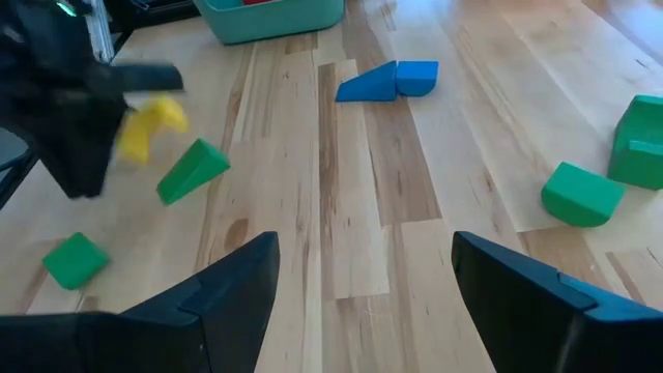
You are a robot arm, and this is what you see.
To back off from the green block at pixel (581, 196), should the gripper head left or right in the camera's view?
Left.
For a loop over y counting down from height-1 in top-left-origin pixel coordinates, which is reached first, the blue block at pixel (371, 87) or the small cube at pixel (77, 259)?
The small cube.
Suppose the blue block at pixel (371, 87) were placed in the green block at pixel (581, 196)'s spot. Would it appear larger in the camera image than it does now?
Yes.
Which of the green block at pixel (581, 196) or the blue block at pixel (371, 87) leaves more empty space between itself and the top of the image?
The green block.
Is nudging the small cube at pixel (77, 259) to the right in the camera frame the way to close the gap between it and the gripper?
Yes.
If a sheet were pulled sideways across the picture so it covered the small cube at pixel (77, 259) before the green block at pixel (581, 196), which side would it come from, left or right?
Left.
